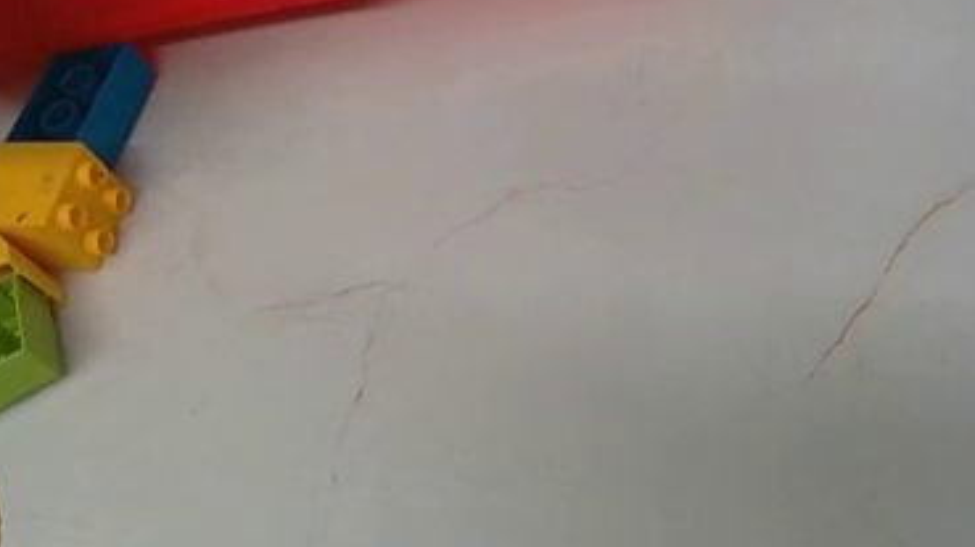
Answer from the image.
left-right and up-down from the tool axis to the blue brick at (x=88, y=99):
left: 147 millimetres / down: 84 millimetres
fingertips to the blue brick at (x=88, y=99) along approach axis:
263 millimetres
